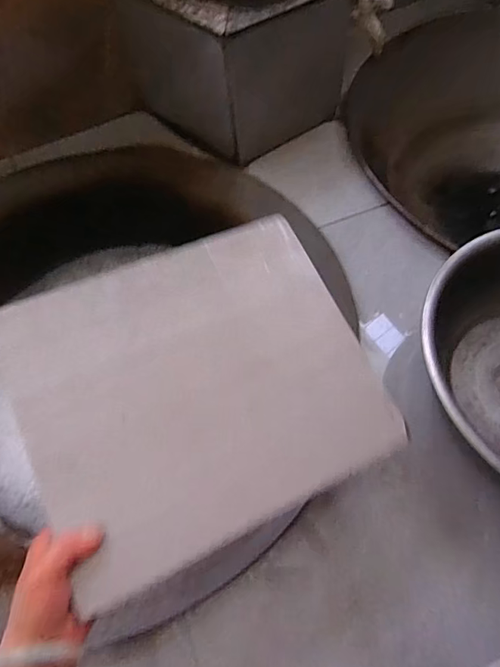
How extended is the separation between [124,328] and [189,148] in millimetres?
575

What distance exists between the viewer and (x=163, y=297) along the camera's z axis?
17.47 inches

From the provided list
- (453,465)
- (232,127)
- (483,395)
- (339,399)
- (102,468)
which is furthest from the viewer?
(232,127)

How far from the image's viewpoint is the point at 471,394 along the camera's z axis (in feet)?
1.851

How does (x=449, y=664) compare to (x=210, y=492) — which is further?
(x=449, y=664)

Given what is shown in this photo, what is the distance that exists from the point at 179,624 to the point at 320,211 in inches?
23.79

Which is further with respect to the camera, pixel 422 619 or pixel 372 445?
pixel 422 619

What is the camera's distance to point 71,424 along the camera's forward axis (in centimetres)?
38.5

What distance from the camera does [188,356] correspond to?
0.427 meters

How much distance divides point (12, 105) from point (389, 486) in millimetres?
883

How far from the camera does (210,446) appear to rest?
1.336ft

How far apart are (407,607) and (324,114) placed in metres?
0.837

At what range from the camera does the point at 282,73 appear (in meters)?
0.733

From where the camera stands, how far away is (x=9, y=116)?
31.81 inches

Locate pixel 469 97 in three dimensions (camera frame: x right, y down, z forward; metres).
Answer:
(0.595, -0.639, 1.137)

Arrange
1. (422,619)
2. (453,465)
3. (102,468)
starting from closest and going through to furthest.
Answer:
(102,468)
(422,619)
(453,465)

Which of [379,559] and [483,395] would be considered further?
[483,395]

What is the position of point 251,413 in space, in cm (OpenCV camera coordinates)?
(0.2, 7.7, 41.9)

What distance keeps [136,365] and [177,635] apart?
285 mm

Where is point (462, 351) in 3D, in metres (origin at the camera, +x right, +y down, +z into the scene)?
(0.301, 0.025, 0.601)

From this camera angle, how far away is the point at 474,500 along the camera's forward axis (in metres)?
0.502

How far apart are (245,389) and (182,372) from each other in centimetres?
6.4

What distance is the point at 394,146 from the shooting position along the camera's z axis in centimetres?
101.8
